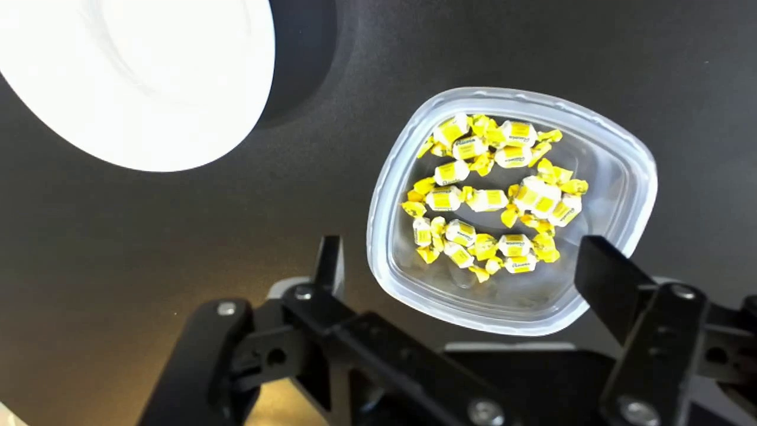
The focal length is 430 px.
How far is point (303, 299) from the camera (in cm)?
11.3
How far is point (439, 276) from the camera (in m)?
0.35
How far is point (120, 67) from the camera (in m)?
0.30
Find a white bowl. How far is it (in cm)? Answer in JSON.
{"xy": [178, 136], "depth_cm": 28.5}
